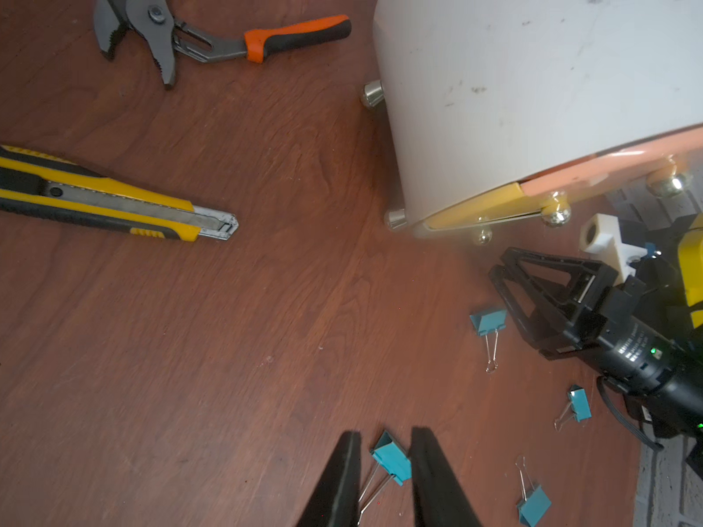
Along the gripper's pointing direction, the yellow utility knife lies ahead of the fingertips by 11.8 cm.
To bring the tool in line with the yellow utility knife, nudge it left.
